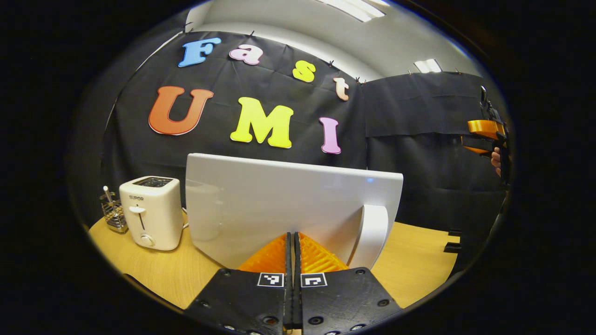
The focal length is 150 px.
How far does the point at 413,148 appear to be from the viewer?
0.77 m

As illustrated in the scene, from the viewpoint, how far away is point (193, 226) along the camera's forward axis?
20.7cm

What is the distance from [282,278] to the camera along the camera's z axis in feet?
0.20

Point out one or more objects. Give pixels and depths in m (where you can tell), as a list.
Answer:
- white door (279, 200): 0.150 m
- small wire basket (113, 214)
- white toaster (151, 211)

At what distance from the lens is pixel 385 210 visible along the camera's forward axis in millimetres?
124

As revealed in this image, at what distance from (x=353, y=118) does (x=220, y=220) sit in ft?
3.82

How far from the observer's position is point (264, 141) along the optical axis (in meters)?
0.71

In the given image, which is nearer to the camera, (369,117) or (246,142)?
(246,142)

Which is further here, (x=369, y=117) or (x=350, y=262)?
(x=369, y=117)

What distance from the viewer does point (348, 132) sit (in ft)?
3.28

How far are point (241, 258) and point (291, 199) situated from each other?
132 mm

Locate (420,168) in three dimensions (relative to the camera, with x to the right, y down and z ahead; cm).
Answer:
(82.3, -1.6, 72.7)

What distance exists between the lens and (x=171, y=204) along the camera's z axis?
0.23 metres

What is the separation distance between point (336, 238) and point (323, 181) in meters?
0.07

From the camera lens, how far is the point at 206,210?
18.5cm

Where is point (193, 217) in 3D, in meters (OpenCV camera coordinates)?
(-0.176, 0.093, 0.201)

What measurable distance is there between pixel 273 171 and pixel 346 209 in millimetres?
86

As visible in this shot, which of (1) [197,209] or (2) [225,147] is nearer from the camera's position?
(1) [197,209]
